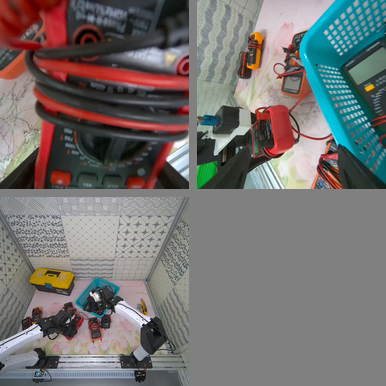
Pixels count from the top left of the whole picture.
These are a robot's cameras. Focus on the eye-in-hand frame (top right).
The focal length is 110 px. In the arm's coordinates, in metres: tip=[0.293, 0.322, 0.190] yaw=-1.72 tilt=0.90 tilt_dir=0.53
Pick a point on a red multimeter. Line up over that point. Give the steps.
Red multimeter: at (281, 128)
Going straight down, the gripper lands at: (342, 130)
Offset right in the image ~ -0.068 m
Offset up in the image ~ 0.008 m
Image right, in the arm's axes = (cos(yaw), sin(yaw)) = (cos(-1.72), sin(-1.72)) = (-0.149, -0.989)
Image up, in the arm's axes = (-sin(yaw), cos(yaw)) = (0.989, -0.149)
Move = offset right * image right + offset up * image up = -0.068 * (-0.149, -0.989) + 0.008 * (0.989, -0.149) = (0.018, 0.066) m
Goal = tip + move = (0.293, 0.322) + (0.018, 0.066) = (0.311, 0.388) m
Distance to move = sqrt(0.018**2 + 0.066**2) = 0.068 m
Lined up before the move (within 0.02 m)? 0.068 >= 0.02, so no
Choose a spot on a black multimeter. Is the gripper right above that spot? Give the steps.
Black multimeter: at (372, 65)
Going straight down, the gripper lands at: (342, 130)
Offset right in the image ~ 0.066 m
Offset up in the image ~ 0.110 m
Image right, in the arm's axes = (cos(yaw), sin(yaw)) = (cos(-1.72), sin(-1.72)) = (-0.149, -0.989)
Image up, in the arm's axes = (-sin(yaw), cos(yaw)) = (0.989, -0.149)
Move = offset right * image right + offset up * image up = 0.066 * (-0.149, -0.989) + 0.110 * (0.989, -0.149) = (0.099, -0.082) m
Goal = tip + move = (0.293, 0.322) + (0.099, -0.082) = (0.392, 0.240) m
Distance to move = sqrt(0.099**2 + (-0.082)**2) = 0.129 m
Lined up (within 0.02 m)? 0.129 >= 0.02, so no
